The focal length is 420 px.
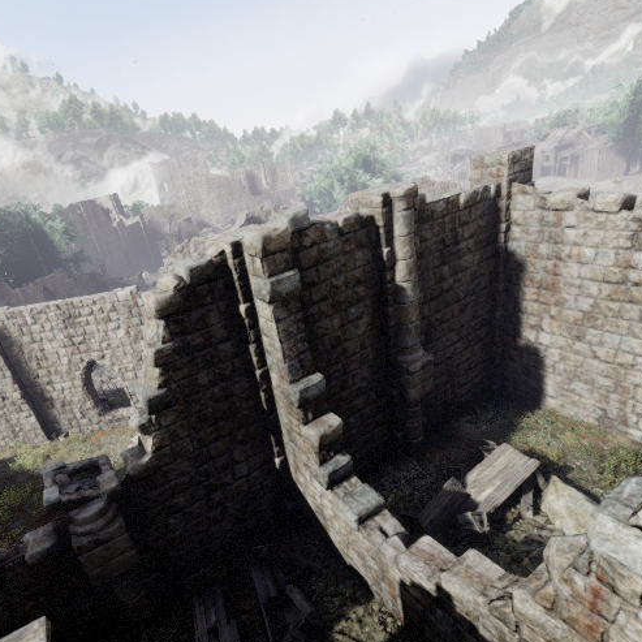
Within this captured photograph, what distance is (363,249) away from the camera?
37.1 feet

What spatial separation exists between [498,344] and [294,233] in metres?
9.31

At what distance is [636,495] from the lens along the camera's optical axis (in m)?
4.17

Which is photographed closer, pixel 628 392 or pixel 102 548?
pixel 102 548

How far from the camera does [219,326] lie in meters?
9.34

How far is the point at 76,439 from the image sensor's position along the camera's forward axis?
18991mm

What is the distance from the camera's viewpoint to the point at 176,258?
26443 millimetres

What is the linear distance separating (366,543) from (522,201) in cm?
1100

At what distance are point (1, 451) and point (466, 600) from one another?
22.4 meters

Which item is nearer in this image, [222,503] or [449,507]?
[222,503]

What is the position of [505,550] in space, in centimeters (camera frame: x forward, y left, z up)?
(985, -441, -552)

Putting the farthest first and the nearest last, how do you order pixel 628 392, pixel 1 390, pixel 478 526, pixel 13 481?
pixel 1 390 → pixel 13 481 → pixel 628 392 → pixel 478 526

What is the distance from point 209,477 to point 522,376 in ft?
37.8

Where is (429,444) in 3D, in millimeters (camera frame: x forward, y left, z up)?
(14199, -3655, -4268)

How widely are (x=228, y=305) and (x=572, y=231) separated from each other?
32.8 feet

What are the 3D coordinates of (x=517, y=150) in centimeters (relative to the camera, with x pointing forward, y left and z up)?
(1343, -583, 505)

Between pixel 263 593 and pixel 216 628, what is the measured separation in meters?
1.29

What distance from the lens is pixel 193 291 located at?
29.0 feet

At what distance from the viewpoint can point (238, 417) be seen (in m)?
10.1

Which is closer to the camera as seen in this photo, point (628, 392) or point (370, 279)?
point (370, 279)

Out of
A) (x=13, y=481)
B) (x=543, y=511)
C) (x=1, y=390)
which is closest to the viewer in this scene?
(x=543, y=511)

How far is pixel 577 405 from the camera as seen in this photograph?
14.0 m

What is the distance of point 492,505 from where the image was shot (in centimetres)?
1059
